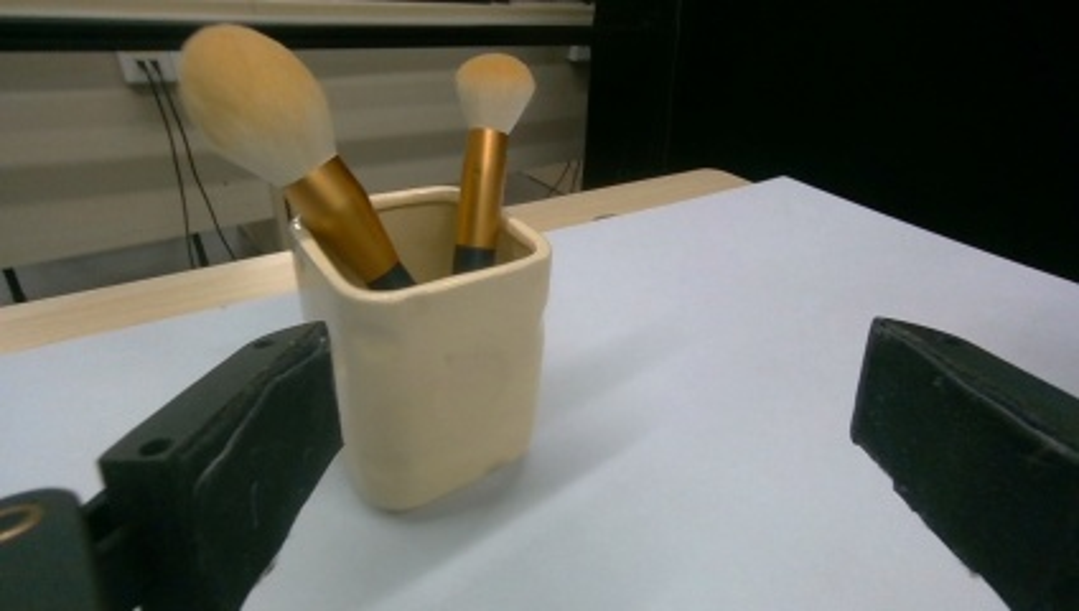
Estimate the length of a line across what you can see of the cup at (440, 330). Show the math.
Real span ≈ 12.8 cm
Endpoints: (401, 191), (482, 475)
Span in pixels = √((482 − 401)² + (475 − 191)²) = 295 px
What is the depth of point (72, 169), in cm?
109.0
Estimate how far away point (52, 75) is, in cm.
101.1
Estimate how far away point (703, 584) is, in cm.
21.5
